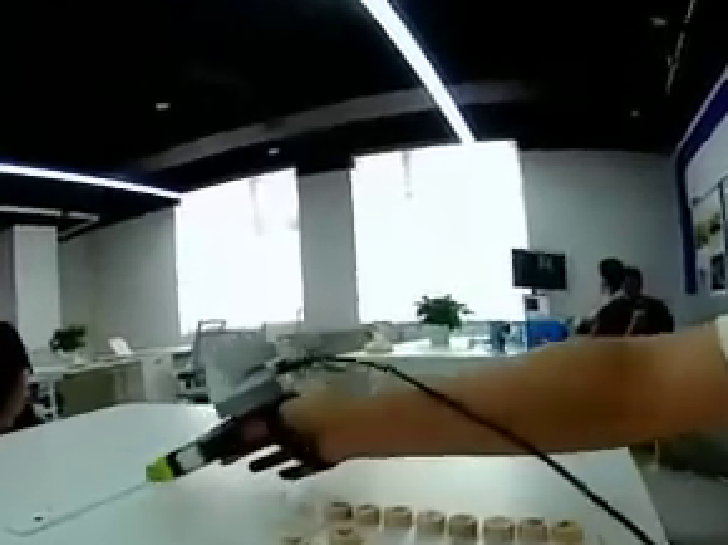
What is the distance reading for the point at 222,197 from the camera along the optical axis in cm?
587.7

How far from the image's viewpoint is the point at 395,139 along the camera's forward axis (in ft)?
16.723

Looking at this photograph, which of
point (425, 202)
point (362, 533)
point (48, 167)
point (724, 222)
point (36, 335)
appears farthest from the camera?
point (36, 335)

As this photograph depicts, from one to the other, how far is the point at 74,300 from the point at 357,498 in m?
6.919

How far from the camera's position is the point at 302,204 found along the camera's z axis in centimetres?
548.7

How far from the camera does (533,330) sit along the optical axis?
95.38 inches

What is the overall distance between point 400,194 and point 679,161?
2.626m

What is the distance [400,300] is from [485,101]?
2020mm

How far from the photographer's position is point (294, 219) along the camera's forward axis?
18.152ft

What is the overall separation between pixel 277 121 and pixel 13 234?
141.87 inches

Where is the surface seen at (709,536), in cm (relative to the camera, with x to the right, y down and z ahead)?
(68.6, 43.6, 77.7)

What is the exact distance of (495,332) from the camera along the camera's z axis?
98.03 inches

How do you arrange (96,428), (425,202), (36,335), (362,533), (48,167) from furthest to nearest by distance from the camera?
1. (36,335)
2. (425,202)
3. (48,167)
4. (96,428)
5. (362,533)

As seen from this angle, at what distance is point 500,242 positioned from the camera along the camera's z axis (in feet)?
15.592

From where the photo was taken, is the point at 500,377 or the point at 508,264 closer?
the point at 500,377

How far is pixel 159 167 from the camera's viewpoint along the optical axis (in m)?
4.868

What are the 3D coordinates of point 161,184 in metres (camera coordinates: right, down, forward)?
(-2.190, -1.078, 5.654)

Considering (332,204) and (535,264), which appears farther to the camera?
(332,204)

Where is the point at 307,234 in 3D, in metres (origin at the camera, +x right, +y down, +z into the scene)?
(-0.561, -0.390, 5.430)

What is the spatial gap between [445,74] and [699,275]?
246.0cm

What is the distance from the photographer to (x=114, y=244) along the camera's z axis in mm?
6271

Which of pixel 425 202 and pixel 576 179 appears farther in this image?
pixel 425 202

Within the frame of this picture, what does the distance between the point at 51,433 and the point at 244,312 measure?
473.6 cm
